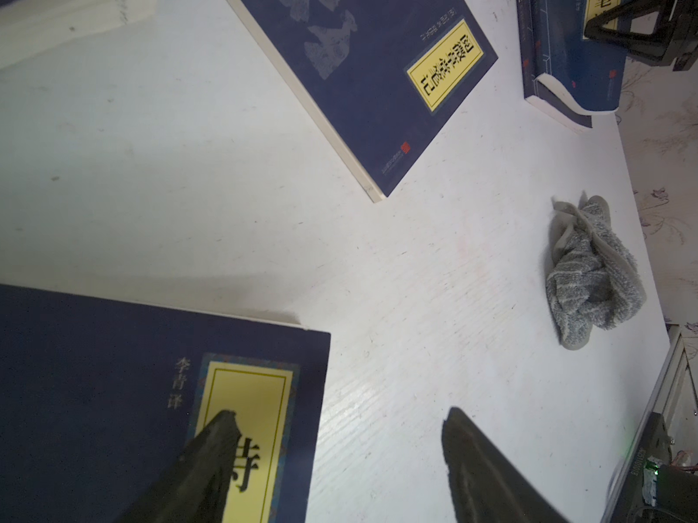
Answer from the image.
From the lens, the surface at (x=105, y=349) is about 0.10m away.
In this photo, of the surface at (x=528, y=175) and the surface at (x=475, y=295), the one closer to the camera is the surface at (x=475, y=295).
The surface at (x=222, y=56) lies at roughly 0.14m from the camera.
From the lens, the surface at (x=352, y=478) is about 0.16m away.
